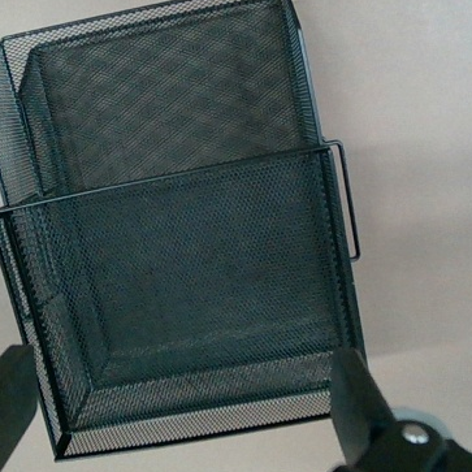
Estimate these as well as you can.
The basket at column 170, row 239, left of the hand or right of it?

left

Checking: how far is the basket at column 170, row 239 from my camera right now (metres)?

0.506

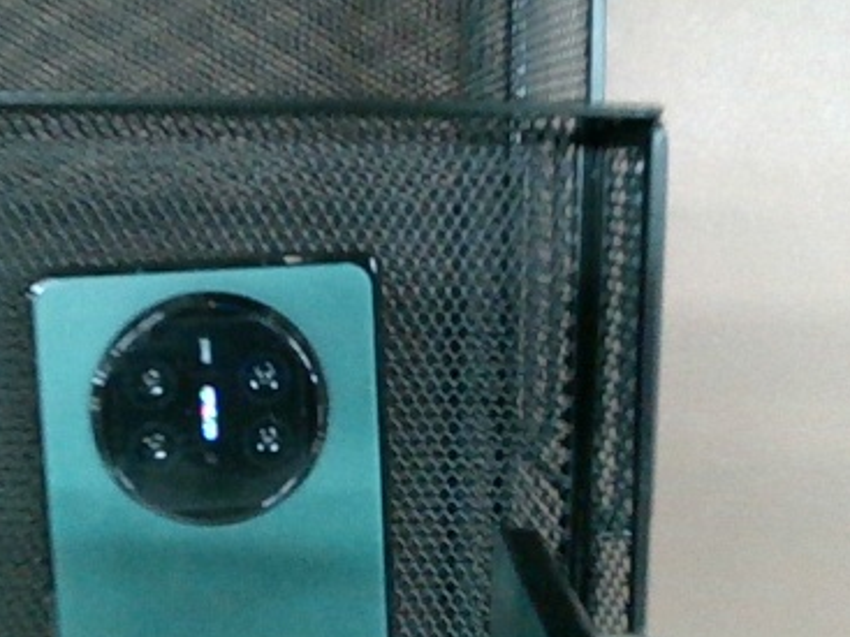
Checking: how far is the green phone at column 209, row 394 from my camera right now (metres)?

0.178

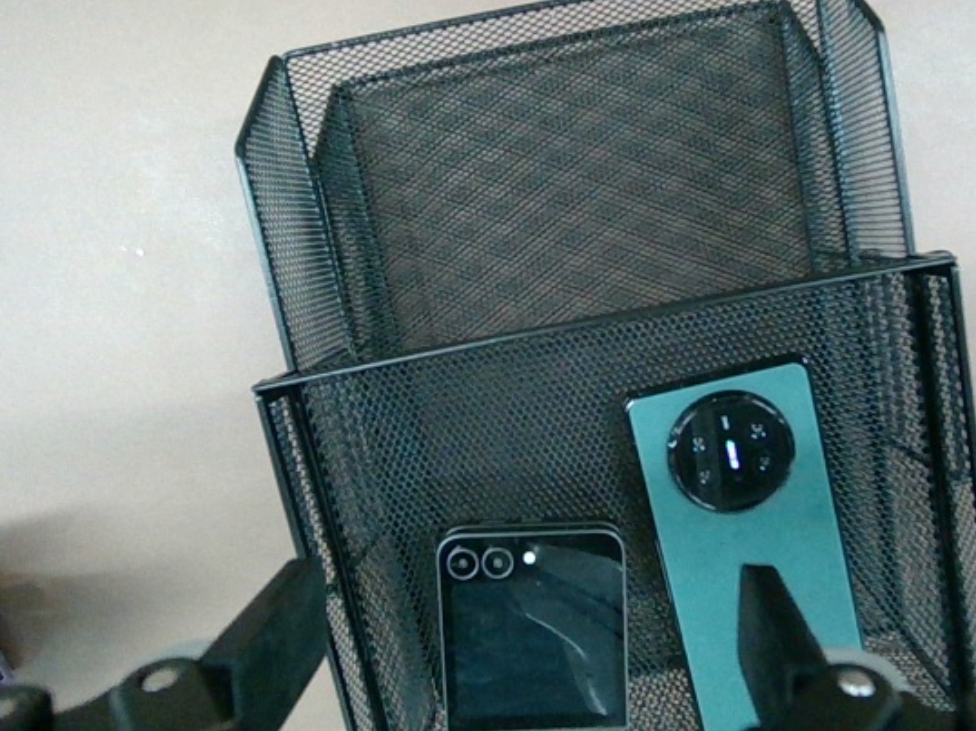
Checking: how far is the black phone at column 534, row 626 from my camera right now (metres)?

0.276

